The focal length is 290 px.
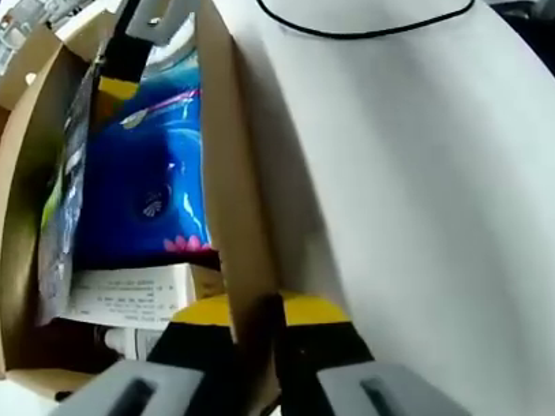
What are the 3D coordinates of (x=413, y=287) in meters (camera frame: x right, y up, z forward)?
(0.077, -0.047, 0.146)

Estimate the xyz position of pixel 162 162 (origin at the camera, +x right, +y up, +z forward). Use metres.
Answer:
(-0.059, 0.022, 0.138)

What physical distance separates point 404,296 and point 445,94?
0.142 m

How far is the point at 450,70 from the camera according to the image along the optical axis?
176 millimetres

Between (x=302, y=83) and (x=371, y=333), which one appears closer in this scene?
(x=371, y=333)

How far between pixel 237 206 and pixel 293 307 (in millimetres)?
51

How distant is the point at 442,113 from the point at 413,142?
0.112ft

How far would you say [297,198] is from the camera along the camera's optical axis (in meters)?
0.181

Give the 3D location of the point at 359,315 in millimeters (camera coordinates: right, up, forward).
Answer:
(46, -61, 150)

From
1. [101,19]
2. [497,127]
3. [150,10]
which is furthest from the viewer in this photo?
[101,19]

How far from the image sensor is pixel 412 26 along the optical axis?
19.4 centimetres

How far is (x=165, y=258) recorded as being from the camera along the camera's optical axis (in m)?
0.126

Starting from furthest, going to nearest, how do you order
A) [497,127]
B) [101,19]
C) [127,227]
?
[101,19]
[497,127]
[127,227]

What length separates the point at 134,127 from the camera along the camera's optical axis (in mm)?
151

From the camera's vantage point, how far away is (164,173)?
5.36 inches

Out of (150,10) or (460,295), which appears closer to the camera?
(150,10)

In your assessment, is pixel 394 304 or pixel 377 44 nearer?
pixel 394 304

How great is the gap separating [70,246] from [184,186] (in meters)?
0.064

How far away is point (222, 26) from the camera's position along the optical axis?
0.208 m

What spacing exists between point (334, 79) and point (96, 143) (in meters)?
0.177

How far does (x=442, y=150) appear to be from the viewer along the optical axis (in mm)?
163

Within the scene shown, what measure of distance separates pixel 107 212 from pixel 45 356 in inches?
4.48

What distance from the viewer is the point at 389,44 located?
0.198 metres
